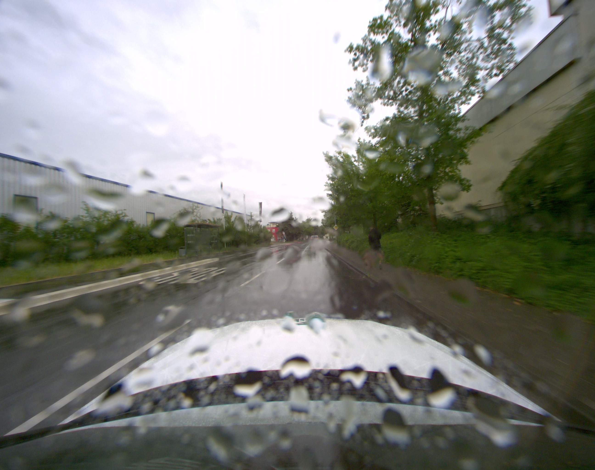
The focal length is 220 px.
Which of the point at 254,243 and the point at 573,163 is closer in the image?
the point at 573,163

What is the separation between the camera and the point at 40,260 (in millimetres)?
10605

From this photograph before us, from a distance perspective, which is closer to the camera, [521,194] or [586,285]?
[586,285]

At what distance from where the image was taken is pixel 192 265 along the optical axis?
40.5ft

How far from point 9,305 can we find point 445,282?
10666mm

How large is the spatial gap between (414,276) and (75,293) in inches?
401

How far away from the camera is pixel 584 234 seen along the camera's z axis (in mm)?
5681

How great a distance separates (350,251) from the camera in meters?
19.5

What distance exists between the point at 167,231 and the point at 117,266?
608 centimetres

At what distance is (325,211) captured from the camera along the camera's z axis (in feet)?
111

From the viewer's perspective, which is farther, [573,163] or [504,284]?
[504,284]

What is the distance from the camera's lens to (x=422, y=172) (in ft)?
29.1

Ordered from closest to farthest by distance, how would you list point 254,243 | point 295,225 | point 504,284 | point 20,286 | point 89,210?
point 504,284
point 20,286
point 89,210
point 254,243
point 295,225

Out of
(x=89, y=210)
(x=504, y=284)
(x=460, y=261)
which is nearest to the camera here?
(x=504, y=284)

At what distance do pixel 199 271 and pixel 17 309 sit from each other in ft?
18.8

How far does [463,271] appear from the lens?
19.2 feet

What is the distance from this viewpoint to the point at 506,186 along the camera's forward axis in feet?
24.0

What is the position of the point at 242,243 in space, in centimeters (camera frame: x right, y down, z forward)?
(-787, 132, 2957)

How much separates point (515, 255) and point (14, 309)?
12.0m

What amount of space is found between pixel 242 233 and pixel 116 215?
609 inches

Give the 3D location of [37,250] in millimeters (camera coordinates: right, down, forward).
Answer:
(-11998, 756, 10123)

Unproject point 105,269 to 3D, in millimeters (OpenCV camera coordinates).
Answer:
(-9171, 1674, 10376)

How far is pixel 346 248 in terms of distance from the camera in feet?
77.4
